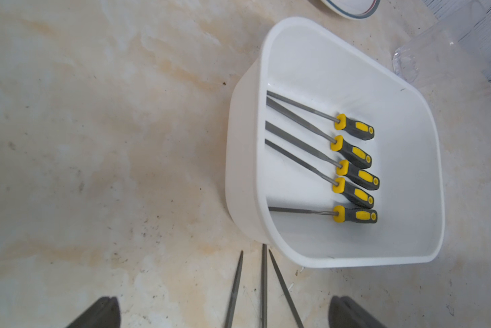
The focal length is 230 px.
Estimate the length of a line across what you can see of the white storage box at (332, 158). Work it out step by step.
Physical span ≈ 16.3 cm
Edge pixels: (326, 30), (338, 266)
Span in the image = √((338 − 326)² + (266 − 30)²) = 236 px
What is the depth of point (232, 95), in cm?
19.0
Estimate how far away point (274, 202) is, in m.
0.212
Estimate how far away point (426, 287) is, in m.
0.333
